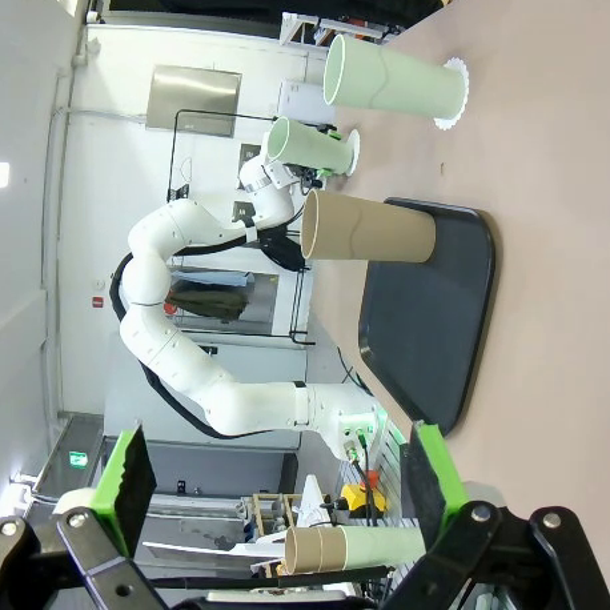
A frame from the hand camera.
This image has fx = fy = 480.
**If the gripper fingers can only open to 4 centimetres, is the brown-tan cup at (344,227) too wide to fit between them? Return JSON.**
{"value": true}

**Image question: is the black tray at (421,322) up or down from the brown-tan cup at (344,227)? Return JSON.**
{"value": "down"}

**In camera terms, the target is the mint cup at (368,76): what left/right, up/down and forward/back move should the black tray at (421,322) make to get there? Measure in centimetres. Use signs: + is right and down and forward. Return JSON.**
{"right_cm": -8.7, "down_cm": -27.4, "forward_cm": -11.9}

